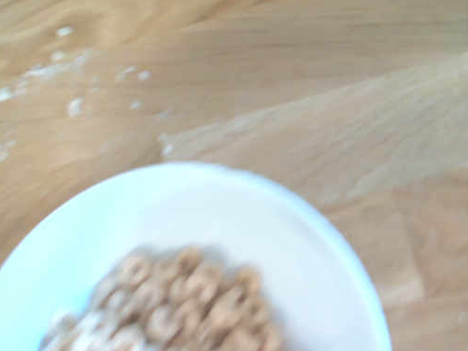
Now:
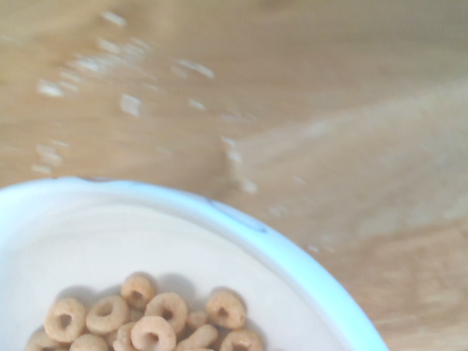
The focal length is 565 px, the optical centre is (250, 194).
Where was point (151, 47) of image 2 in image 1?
[94, 55]
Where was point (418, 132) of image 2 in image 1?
[325, 123]
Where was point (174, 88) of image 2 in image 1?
[114, 90]
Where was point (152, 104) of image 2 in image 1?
[95, 104]
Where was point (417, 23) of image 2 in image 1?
[322, 31]
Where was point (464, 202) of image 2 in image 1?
[364, 182]
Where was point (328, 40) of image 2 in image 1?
[247, 46]
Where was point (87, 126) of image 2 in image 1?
[37, 125]
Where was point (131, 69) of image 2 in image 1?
[76, 74]
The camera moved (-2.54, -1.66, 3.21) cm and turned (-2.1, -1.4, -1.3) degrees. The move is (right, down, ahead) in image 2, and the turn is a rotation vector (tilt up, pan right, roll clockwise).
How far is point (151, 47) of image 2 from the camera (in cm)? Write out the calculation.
Same point in image 1: (94, 55)
Lens distortion: small
With the camera's turn undone = (94, 55) rotated by (2.1, 1.4, 1.3) degrees = (111, 30)
Shift in x = 111 - 151 = -40 px
Pixels from centre = 111 - 250 = -139 px
Depth = (focal length · move right - pixels from centre · move ahead) / shift = (565 · (-2.54) - (-139) · 3.21) / (-40) = (-1435.1 - (-446.19)) / (-40) = -988.91 / (-40) = 24.7 cm
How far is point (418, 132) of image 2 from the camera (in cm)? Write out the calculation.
Same point in image 1: (325, 123)
Lens distortion: small
With the camera's turn undone = (325, 123) rotated by (2.1, 1.4, 1.3) degrees = (341, 103)
Shift in x = 341 - 418 = -77 px
Pixels from centre = 341 - 250 = 91 px
Depth = (focal length · move right - pixels from centre · move ahead) / shift = (565 · (-2.54) - 91 · 3.21) / (-77) = (-1435.1 - 292.11) / (-77) = -1727.21 / (-77) = 22.4 cm
